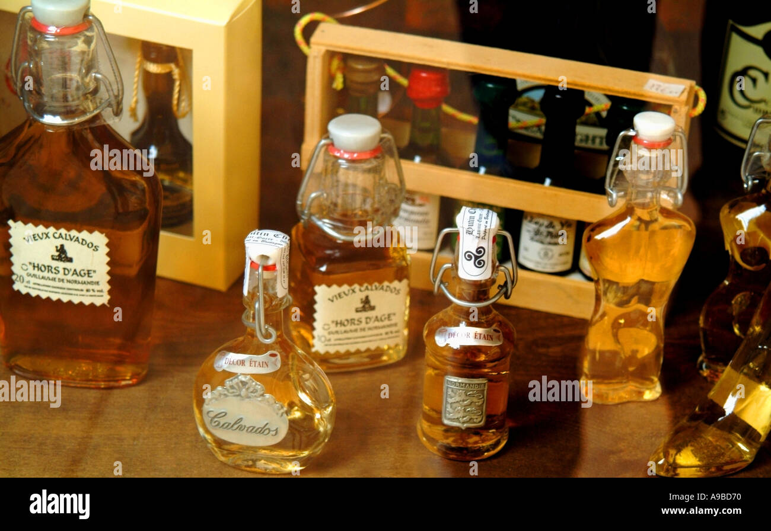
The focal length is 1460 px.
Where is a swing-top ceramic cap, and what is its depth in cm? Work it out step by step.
Location: (354, 133)
Edges: (327, 130), (379, 134)
Size in pixels = sqrt((379 - 327)**2 + (134 - 130)**2) = 52 px
Actual size ~ 2.5 cm
Distance from the camera = focal length * actual size / size in pixels = 1460 * 2.5 / 52 = 70.2 cm
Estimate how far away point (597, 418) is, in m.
0.741
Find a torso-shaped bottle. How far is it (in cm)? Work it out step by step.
Location: (635, 263)
Edges: (617, 402), (656, 112)
Size in pixels = sqrt((656 - 617)**2 + (402 - 112)**2) = 293 px
Actual size ~ 14.5 cm
Distance from the camera = focal length * actual size / size in pixels = 1460 * 14.5 / 293 = 72.3 cm
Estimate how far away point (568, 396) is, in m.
0.754
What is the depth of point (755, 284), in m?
0.747
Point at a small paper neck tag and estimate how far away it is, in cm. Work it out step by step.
Location: (477, 243)
Edges: (475, 280), (477, 208)
Size in pixels = sqrt((477 - 475)**2 + (280 - 208)**2) = 72 px
Actual size ~ 3.3 cm
Distance from the camera = focal length * actual size / size in pixels = 1460 * 3.3 / 72 = 66.9 cm
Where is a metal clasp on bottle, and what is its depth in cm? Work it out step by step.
Location: (97, 76)
Edges: (10, 54), (122, 96)
Size in pixels = sqrt((122 - 10)**2 + (96 - 54)**2) = 120 px
Actual size ~ 5.7 cm
Distance from the camera = focal length * actual size / size in pixels = 1460 * 5.7 / 120 = 69.3 cm
